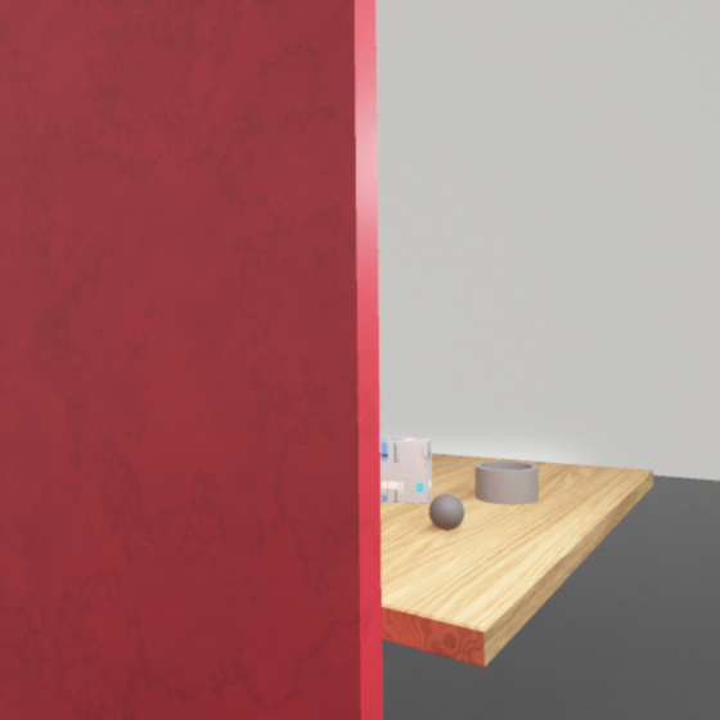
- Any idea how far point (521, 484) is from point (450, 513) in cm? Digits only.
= 19.5
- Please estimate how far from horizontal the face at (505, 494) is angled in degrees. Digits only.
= 90
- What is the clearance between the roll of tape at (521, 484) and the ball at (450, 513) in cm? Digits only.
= 14.1
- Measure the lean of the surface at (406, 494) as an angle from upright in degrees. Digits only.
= 0
